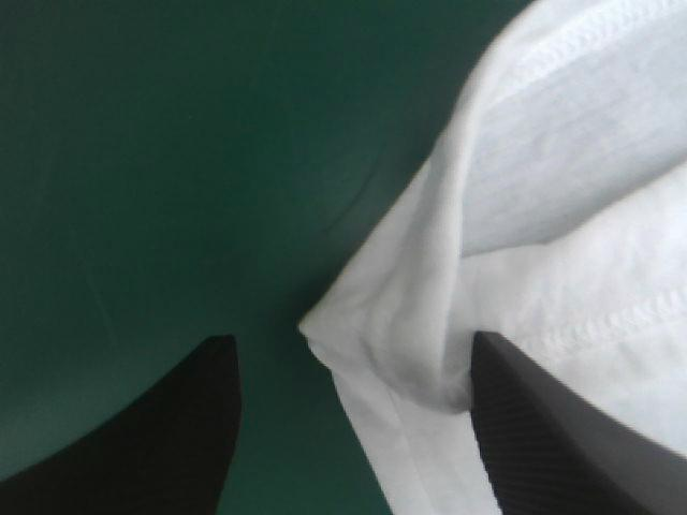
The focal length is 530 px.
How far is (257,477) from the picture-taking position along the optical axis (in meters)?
0.149

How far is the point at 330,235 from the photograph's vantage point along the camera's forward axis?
13.5 cm

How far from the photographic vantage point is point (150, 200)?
146 mm

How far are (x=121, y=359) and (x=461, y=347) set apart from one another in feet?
0.320

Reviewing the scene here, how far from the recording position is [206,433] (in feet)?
0.326

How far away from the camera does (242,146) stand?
0.138m

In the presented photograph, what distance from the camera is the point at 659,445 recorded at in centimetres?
7.5

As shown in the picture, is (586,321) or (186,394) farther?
(586,321)

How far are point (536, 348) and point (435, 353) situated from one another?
0.076ft

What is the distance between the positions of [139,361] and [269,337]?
42 mm

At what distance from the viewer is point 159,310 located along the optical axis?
150mm

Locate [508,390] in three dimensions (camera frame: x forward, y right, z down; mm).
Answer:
(96, 30, 28)

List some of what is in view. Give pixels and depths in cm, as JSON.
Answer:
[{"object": "T-shirt", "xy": [580, 215], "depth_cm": 12.0}]

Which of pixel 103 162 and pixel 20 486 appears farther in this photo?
pixel 103 162

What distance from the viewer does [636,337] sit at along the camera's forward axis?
118 mm

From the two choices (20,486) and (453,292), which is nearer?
(20,486)

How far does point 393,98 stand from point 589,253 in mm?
57

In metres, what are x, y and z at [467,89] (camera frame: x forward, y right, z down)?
(0.122, 0.029, -0.033)
